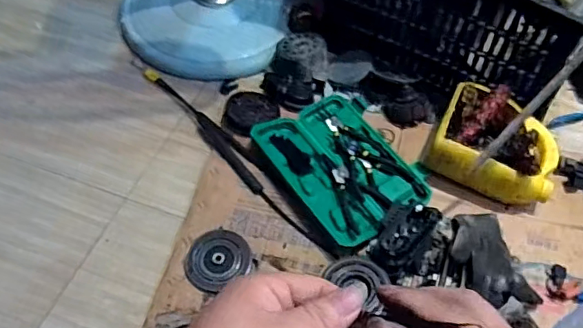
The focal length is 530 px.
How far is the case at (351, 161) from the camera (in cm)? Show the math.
Edges: (263, 122), (369, 242)
Real size ≈ 28.5 cm
Size in the image = √((369 − 263)² + (242 − 122)²) = 160 px
Depth = focal length × real size / size in the image = 530 × 28.5 / 160 = 94.4 cm
